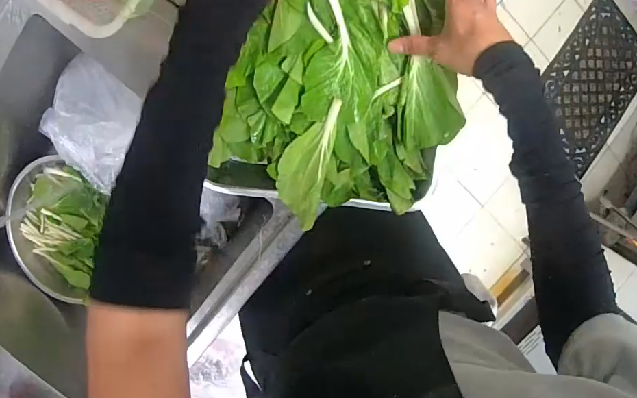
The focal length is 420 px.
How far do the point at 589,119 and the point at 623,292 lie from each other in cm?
83.3

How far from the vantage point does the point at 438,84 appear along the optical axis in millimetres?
459

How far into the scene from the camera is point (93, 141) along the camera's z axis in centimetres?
67.3

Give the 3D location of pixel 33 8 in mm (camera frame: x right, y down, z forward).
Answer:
(-438, -294, 488)

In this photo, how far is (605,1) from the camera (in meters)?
1.366

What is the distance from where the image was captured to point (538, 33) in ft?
4.523

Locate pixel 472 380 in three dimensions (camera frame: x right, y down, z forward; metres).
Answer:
(0.107, 0.126, 0.261)

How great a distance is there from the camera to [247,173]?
0.552m

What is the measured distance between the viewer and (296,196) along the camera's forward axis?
51.0 centimetres

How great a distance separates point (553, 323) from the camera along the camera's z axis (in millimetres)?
363

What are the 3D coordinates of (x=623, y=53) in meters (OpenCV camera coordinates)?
(1.348, -0.667, 1.432)

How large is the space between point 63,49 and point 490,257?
159.2cm

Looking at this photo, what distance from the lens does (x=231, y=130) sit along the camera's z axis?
1.683 feet

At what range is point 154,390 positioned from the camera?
0.771 feet

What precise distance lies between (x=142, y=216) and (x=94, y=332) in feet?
0.299
